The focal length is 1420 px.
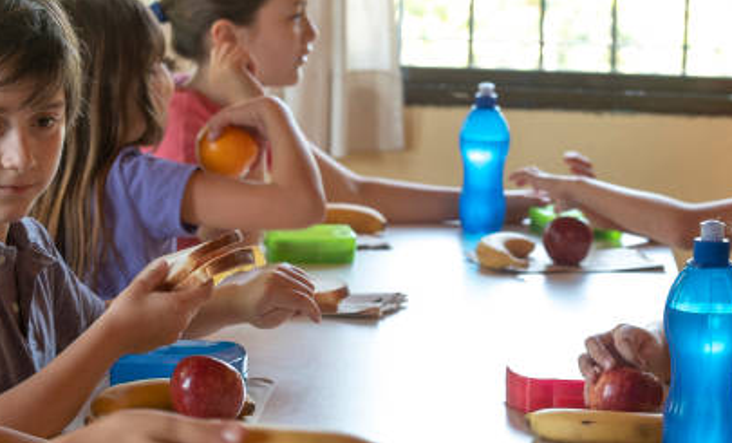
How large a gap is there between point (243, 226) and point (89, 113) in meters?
0.31

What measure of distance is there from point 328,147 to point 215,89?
1180 mm

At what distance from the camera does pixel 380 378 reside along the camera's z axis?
1681 mm

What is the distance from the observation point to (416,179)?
4.13 m

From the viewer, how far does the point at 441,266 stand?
8.38 feet

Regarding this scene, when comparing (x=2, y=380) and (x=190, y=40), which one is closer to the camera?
(x=2, y=380)

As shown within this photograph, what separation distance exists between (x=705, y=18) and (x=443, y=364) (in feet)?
8.69

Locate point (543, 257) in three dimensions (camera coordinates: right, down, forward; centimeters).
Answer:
(33, 7, 264)

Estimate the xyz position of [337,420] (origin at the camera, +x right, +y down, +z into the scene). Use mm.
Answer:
(-31, 210, 1501)

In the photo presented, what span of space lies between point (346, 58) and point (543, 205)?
98 cm

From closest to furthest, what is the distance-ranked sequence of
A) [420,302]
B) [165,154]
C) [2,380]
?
[2,380] → [420,302] → [165,154]

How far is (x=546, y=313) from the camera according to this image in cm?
212

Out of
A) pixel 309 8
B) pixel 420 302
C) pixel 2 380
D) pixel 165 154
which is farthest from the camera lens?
pixel 309 8

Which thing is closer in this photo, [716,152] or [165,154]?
[165,154]

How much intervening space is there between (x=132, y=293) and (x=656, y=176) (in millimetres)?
2823

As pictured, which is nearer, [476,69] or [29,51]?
[29,51]

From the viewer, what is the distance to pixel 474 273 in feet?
8.15

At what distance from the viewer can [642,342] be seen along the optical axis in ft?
5.53

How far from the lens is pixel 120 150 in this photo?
7.64 feet

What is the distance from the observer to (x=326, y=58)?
12.9 feet

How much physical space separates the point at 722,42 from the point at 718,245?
9.73ft

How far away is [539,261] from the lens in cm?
260

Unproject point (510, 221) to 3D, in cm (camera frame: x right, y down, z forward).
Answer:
(32, 0, 319)
